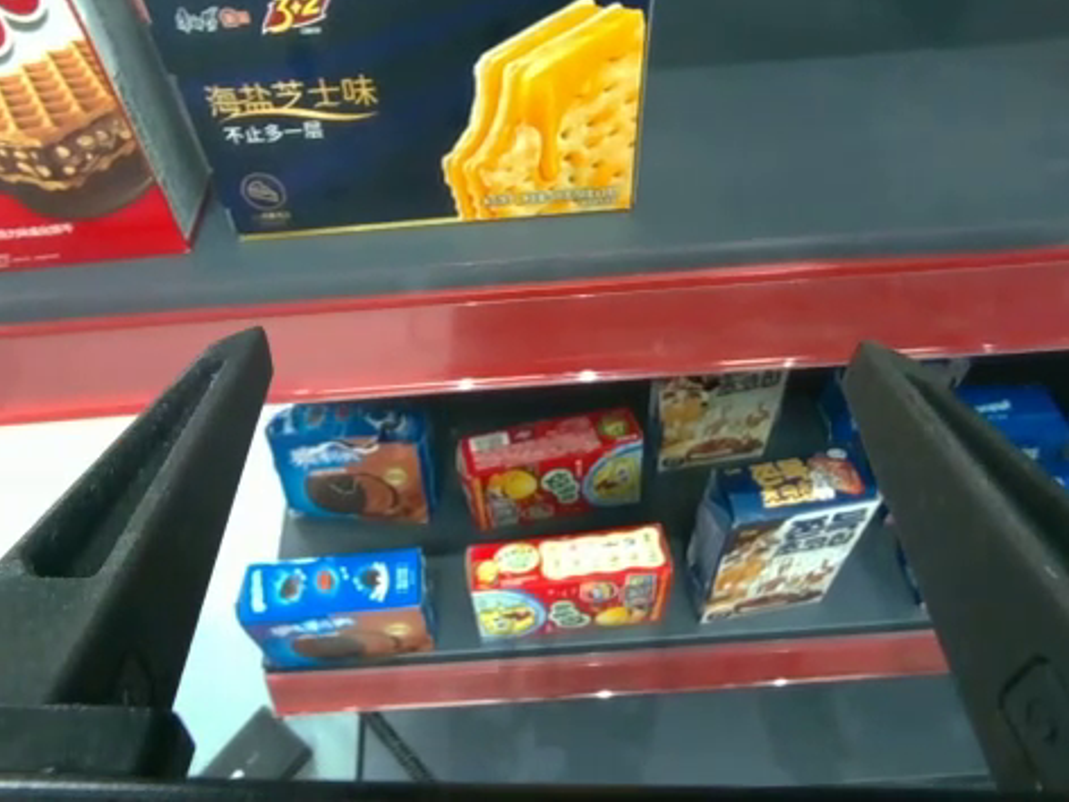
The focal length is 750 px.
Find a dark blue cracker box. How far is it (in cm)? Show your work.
Position in the image: (408, 100)
Edges: (186, 111), (639, 111)
Apparent size = 639 - 186 = 453 px
True size ~ 15.0 cm
Depth = focal length * true size / apparent size = 750 * 15.0 / 453 = 24.8 cm
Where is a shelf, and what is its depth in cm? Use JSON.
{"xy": [682, 316], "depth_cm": 27.1}
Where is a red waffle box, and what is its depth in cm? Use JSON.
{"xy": [1, 123], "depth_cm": 24.3}
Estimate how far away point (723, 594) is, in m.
0.53
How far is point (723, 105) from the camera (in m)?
0.34
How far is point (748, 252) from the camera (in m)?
0.27
